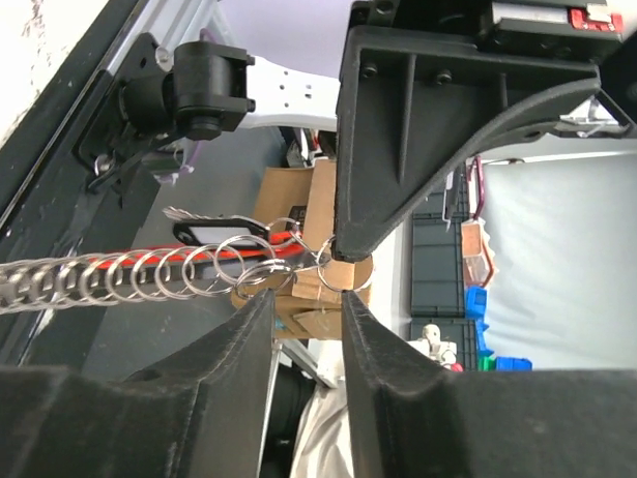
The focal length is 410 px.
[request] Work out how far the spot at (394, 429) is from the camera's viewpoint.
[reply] approximately 5.0 centimeters
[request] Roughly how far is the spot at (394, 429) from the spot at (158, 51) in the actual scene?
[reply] approximately 55.9 centimeters
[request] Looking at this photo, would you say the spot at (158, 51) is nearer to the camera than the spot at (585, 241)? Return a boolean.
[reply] true
